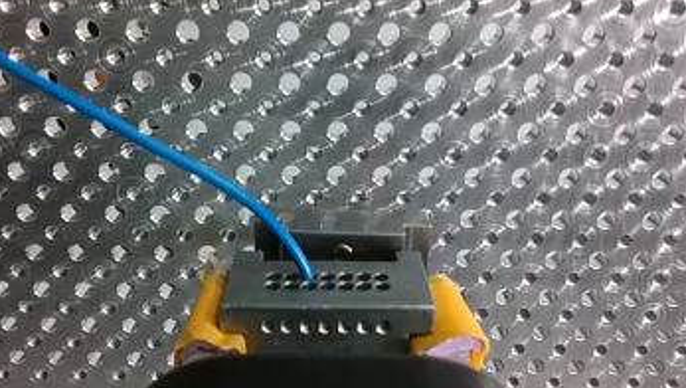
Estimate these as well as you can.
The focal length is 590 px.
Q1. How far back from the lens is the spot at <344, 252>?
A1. 0.144 meters.

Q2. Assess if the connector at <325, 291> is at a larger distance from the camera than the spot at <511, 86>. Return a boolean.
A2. False

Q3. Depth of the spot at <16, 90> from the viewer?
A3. 0.244 meters.

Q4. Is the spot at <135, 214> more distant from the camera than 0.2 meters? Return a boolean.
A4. True

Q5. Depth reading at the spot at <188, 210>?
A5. 0.266 meters.

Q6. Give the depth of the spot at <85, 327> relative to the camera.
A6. 0.290 meters.

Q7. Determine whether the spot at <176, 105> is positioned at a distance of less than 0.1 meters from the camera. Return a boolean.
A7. False

